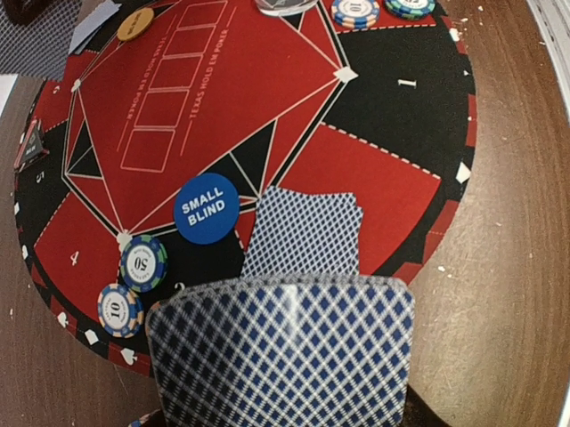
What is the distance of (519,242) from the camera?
161 mm

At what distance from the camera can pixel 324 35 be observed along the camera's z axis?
20.8cm

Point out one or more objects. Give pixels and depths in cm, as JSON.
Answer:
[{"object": "deck", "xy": [280, 357], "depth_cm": 5.9}]

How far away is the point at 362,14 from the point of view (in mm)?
200

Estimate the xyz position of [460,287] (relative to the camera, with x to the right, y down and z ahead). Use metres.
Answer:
(0.104, 0.041, 0.164)

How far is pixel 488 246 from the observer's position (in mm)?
165

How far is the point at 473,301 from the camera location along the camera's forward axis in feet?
0.529

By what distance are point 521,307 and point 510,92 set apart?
16.2 centimetres

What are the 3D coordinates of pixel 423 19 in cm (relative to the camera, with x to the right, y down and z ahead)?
(11.1, -17.3, 19.8)

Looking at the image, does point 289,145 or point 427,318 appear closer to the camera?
point 427,318

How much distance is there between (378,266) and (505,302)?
92 millimetres

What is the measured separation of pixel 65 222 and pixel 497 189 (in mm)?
348

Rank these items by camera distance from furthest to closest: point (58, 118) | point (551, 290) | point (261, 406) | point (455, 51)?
point (58, 118) > point (455, 51) > point (551, 290) > point (261, 406)

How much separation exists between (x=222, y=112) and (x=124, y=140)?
92 millimetres

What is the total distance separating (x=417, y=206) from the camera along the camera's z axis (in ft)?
0.573

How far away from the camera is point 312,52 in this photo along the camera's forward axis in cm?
20.6

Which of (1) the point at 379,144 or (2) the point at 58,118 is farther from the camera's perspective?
(2) the point at 58,118

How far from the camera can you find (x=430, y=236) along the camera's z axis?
0.560ft
